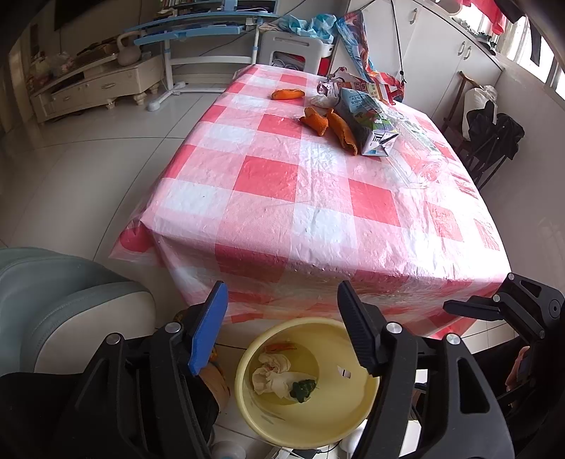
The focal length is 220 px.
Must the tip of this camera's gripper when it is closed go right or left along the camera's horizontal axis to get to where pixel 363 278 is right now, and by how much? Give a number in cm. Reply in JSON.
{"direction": "right", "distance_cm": 7.0}

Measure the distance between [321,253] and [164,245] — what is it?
0.131 m

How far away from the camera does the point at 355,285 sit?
185 mm

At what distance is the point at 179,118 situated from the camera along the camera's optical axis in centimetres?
98.6

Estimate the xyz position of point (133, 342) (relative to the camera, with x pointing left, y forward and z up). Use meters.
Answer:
(0.061, 0.065, -0.046)

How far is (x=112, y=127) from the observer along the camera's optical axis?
2.964ft

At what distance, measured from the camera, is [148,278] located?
1.718 feet

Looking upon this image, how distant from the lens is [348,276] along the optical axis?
6.77 inches

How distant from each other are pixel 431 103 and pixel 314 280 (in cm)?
158.1

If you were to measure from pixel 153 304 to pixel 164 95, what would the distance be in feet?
4.379

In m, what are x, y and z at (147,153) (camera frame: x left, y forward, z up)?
(0.605, 0.809, 0.341)

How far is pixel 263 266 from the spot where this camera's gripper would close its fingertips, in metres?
0.044

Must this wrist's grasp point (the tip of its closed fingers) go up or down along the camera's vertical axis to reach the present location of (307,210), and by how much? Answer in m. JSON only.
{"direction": "up", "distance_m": 0.051}

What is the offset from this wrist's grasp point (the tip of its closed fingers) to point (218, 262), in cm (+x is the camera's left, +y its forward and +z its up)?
(5.3, 4.7, 0.7)

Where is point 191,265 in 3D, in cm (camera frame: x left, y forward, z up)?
(8.4, 19.0, -3.4)

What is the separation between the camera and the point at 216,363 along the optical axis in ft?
1.277

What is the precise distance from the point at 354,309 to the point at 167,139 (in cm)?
107.9

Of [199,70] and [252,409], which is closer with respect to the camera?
[252,409]

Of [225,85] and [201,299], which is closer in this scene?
[201,299]

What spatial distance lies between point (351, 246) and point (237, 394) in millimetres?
242

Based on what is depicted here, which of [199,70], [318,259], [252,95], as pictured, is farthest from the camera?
[199,70]

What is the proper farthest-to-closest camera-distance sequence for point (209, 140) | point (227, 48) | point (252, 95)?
point (227, 48) > point (252, 95) > point (209, 140)

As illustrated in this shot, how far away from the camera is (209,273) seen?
0.670 ft

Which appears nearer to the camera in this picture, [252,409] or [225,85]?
[252,409]

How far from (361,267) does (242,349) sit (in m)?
0.436

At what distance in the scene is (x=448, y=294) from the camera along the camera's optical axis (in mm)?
203

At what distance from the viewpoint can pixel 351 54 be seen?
33.86 inches
